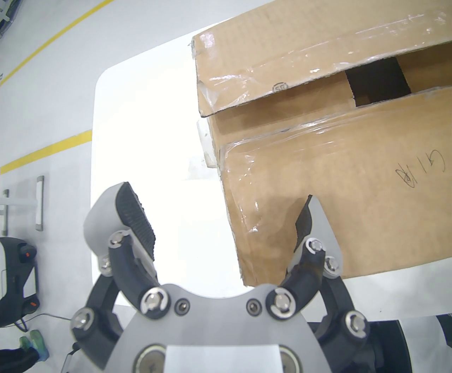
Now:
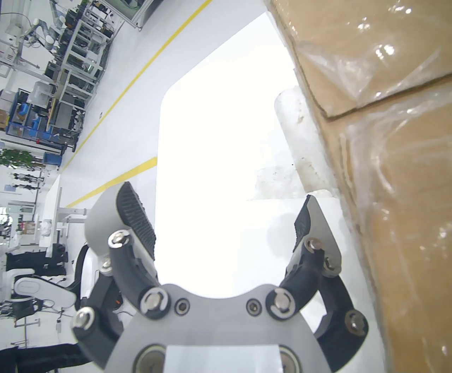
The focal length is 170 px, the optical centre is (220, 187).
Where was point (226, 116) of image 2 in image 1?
[166, 110]
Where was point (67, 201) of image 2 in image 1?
out of view
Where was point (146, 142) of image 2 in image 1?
[63, 117]
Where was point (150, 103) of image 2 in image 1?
[70, 70]
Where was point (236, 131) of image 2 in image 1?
[174, 124]
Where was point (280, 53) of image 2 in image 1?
hidden
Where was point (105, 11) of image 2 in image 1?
out of view
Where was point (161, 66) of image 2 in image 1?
[88, 30]
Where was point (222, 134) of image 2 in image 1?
[161, 125]
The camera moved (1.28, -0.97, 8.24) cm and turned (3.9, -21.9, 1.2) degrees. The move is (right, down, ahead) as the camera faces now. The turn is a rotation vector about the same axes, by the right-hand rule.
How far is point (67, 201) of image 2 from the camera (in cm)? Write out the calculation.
In image 1: out of view, so can't triangulate
Depth by eye ≈ 360.0 cm
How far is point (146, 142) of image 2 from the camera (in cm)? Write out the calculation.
In image 1: (63, 117)
Lens distortion: too large to triangulate
Depth by eye ≈ 173.0 cm
